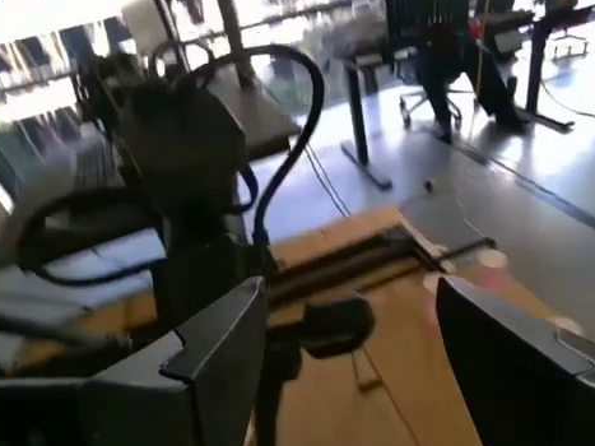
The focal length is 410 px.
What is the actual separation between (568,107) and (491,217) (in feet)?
4.81

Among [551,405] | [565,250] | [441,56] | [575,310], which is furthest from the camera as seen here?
[441,56]

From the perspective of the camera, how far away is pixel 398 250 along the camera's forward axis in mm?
749

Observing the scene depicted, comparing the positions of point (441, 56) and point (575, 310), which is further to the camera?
point (441, 56)

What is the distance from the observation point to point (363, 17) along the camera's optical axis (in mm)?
2242

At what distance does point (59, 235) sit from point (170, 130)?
83.1 centimetres

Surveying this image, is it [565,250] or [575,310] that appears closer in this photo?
[575,310]

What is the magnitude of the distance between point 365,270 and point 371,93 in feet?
11.31

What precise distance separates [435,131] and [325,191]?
1.06 metres

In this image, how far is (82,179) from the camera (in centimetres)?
117.4

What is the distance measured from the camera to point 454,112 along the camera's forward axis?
3.04 meters

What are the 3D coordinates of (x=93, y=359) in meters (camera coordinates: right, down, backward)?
(-0.334, 0.225, -0.694)

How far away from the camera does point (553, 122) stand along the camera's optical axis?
8.968 ft

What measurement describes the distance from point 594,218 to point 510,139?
0.98 meters

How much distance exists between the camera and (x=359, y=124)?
275.5 cm

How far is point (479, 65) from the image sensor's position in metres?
2.72

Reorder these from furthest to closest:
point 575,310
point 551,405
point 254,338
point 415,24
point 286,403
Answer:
point 415,24 → point 575,310 → point 286,403 → point 254,338 → point 551,405

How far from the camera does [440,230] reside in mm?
2115

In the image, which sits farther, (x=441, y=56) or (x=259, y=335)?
(x=441, y=56)

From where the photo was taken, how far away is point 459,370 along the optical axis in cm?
9.1

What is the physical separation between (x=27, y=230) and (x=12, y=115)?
2742 millimetres

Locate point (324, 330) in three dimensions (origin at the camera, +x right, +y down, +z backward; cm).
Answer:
(1.7, 6.7, -25.8)

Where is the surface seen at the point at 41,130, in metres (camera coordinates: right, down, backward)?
(-1.930, -0.699, -3.203)
